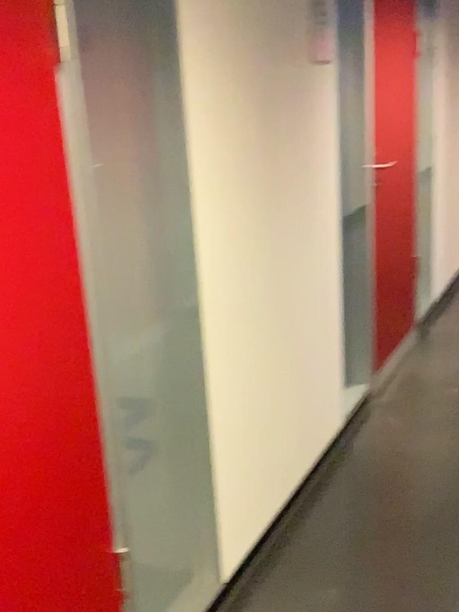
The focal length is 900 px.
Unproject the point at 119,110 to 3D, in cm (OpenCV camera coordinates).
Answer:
(-25, -45, 214)

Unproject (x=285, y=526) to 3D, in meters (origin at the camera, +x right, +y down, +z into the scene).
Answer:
(0.19, 0.75, 3.01)

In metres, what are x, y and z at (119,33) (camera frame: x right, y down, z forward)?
(-0.24, -0.61, 2.09)

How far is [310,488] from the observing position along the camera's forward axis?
328 centimetres

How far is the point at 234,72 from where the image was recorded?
2.57 metres

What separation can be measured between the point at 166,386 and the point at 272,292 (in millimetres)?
695

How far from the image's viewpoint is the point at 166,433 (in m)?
2.35

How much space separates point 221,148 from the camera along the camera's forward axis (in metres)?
2.51

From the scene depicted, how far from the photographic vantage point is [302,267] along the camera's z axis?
3236mm

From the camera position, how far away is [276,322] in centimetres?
299

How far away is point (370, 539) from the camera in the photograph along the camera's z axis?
2.89 meters

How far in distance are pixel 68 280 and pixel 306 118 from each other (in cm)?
165

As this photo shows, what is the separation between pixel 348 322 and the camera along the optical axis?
4.02 metres

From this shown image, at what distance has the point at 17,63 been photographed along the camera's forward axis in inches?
64.8
